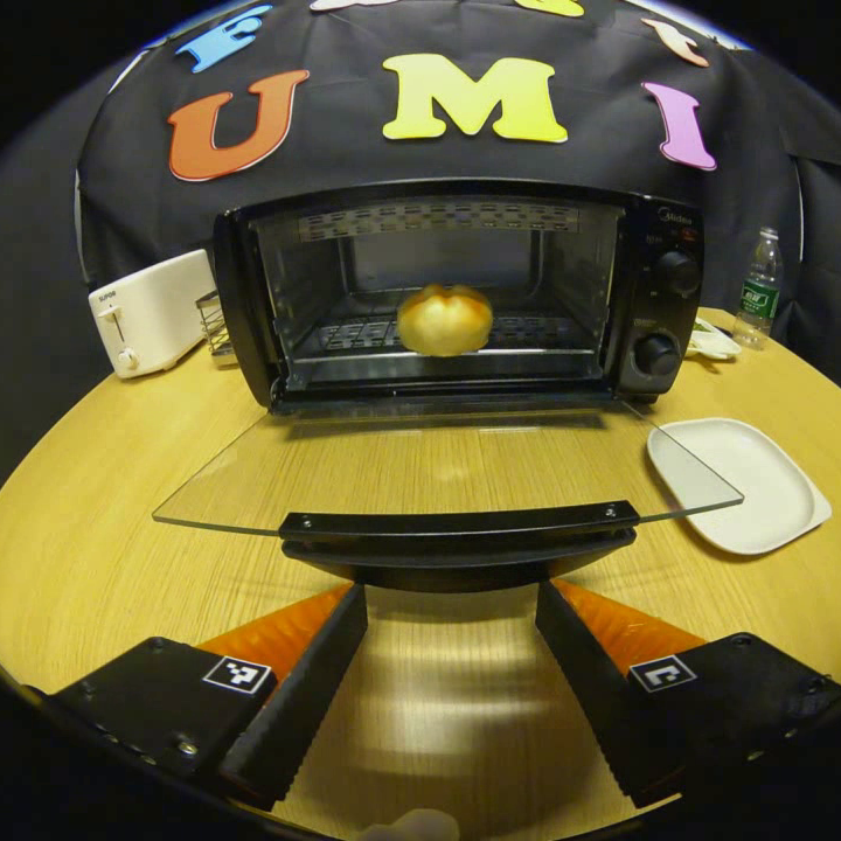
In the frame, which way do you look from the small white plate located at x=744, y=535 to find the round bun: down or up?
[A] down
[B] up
B
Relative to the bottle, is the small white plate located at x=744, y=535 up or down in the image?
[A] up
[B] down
B
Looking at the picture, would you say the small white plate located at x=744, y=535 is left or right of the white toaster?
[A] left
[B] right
B
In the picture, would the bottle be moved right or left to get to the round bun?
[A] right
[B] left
B
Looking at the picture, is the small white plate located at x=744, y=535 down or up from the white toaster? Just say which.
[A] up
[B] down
B
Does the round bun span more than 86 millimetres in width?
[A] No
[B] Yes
A
